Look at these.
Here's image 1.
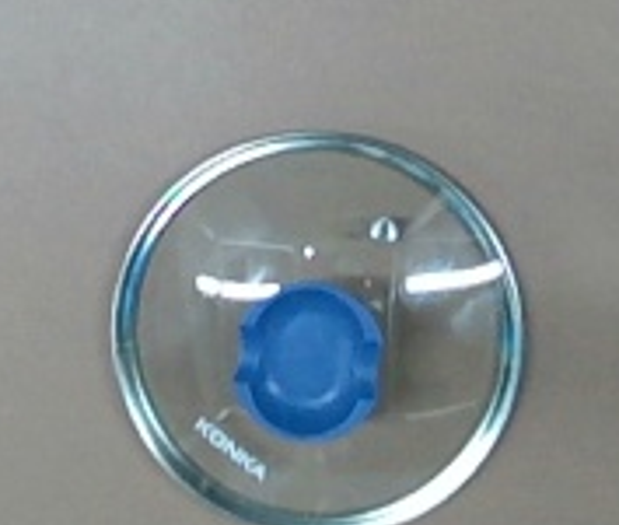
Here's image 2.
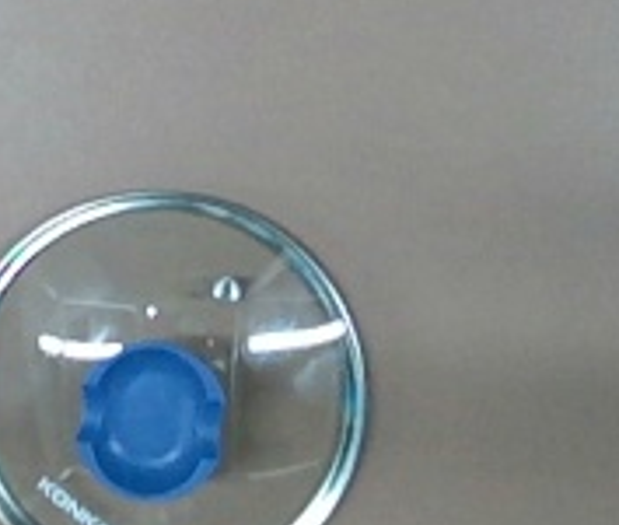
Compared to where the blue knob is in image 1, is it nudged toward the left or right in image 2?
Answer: Left.
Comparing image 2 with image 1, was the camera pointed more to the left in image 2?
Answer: No.
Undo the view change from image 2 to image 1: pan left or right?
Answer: Right.
